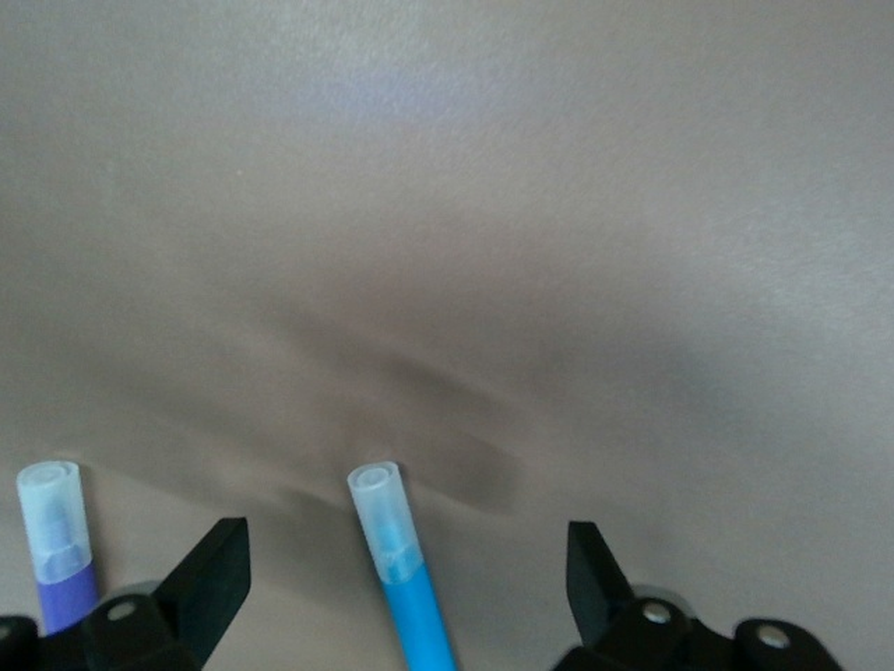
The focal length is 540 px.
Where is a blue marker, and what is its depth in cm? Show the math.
Pixel: (377, 488)
Edge pixels: (380, 576), (424, 563)
Size in the image = sqrt((424 - 380)^2 + (576 - 563)^2) = 46 px
Actual size ≈ 1.4 cm
Distance from the camera = focal length * actual size / size in the image = 540 * 1.4 / 46 = 16.4 cm
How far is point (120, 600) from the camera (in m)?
0.109
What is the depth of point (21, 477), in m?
0.164
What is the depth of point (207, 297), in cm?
15.0
